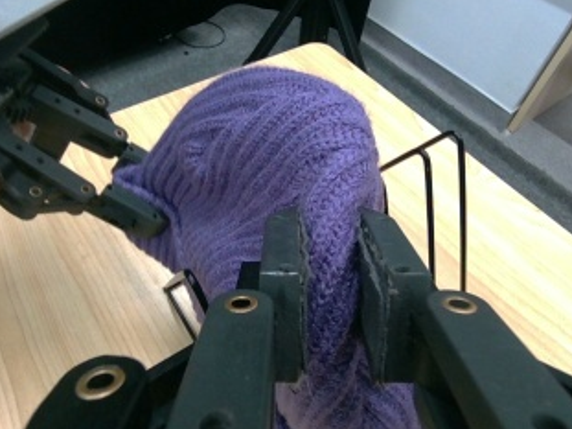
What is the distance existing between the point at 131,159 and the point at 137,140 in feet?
0.732

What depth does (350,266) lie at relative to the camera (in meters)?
0.095

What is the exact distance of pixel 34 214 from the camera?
188mm

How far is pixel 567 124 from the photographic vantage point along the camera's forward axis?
140.7 cm

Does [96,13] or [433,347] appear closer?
[433,347]

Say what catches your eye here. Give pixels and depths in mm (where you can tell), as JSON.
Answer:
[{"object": "beanie", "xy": [273, 151], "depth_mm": 128}, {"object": "rack", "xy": [436, 196]}]

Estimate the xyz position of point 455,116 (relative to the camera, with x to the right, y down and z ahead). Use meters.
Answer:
(0.610, -0.351, 1.423)

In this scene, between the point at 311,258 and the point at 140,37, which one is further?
the point at 140,37

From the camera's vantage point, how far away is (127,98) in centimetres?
140.9

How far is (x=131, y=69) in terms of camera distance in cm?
150.8

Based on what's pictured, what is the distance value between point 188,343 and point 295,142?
0.239 m

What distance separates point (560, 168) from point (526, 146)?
0.124 m

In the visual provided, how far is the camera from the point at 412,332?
76mm

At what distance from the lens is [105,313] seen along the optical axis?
32.1cm

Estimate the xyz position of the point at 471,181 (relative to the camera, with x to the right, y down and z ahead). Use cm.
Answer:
(20.2, -3.6, 42.9)

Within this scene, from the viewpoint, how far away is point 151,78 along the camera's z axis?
1.486m

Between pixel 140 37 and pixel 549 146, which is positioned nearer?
pixel 549 146

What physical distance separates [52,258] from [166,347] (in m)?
0.133
